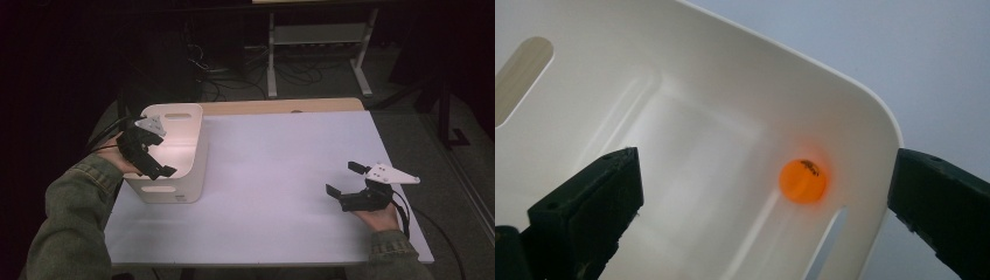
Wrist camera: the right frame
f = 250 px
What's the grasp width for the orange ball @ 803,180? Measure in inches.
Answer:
1.8
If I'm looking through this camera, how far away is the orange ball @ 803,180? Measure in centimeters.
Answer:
23.2
